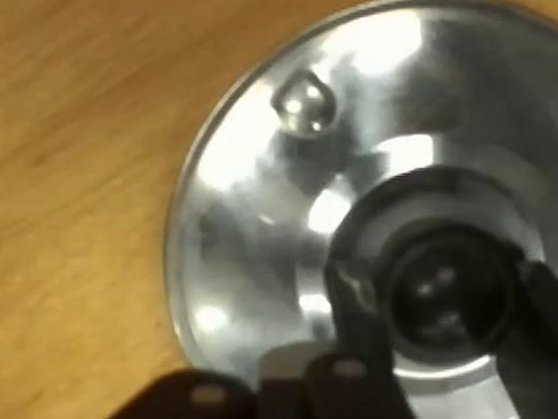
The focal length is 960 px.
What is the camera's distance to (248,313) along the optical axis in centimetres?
18.4

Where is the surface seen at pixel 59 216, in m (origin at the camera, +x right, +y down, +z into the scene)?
(-0.042, 0.001, 0.184)

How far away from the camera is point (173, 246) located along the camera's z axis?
0.181m

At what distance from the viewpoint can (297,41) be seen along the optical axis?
174 mm

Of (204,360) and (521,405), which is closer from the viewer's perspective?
(521,405)

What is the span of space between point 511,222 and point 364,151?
0.030 m

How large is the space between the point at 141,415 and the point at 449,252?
2.81 inches

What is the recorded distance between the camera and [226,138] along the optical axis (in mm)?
175

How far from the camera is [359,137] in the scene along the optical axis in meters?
0.177

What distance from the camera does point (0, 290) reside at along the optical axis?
187 mm

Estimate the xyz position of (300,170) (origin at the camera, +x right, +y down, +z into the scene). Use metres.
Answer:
(0.004, -0.007, 0.178)

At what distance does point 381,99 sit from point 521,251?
0.124ft

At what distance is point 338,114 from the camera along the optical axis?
6.90 inches

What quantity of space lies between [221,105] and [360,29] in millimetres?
29

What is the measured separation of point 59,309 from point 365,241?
62 mm

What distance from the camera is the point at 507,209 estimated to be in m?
0.177

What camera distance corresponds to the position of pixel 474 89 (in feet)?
0.575

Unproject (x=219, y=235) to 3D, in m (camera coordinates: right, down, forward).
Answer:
(-0.011, 0.005, 0.180)

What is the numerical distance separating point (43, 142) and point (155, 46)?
28 mm
